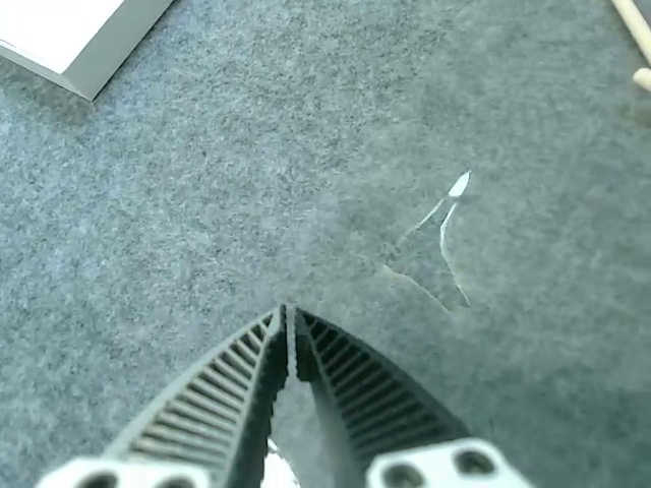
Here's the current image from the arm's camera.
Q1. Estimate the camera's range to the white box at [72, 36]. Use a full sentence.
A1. The camera sees the white box at [72, 36] at a depth of 23.2cm.

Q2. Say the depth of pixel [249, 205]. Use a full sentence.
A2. Seen from the camera, pixel [249, 205] lies at a depth of 19.6cm.

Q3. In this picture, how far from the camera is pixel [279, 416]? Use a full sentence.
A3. Pixel [279, 416] sits 16.1cm from the camera.

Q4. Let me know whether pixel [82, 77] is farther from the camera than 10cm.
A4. yes

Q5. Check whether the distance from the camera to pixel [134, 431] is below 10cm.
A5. yes

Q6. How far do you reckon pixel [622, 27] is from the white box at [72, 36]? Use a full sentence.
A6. The distance from pixel [622, 27] to the white box at [72, 36] is 25.2cm.

